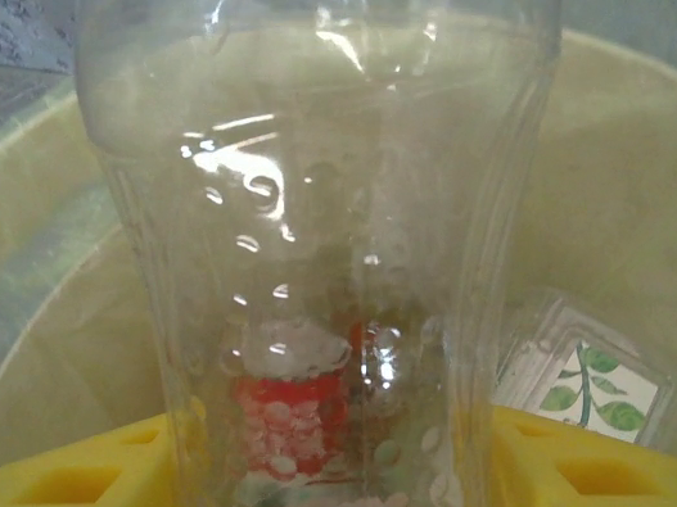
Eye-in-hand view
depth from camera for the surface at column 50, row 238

Looks like 6.4 in.

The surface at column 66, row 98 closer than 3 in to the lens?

Nope.

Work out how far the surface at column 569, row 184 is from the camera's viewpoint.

Maybe 6.6 in.

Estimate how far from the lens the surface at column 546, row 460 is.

2.7 in from the camera.

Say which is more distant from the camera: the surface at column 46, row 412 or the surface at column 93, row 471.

The surface at column 46, row 412 sits farther back.

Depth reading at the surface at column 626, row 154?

5.6 in, roughly.

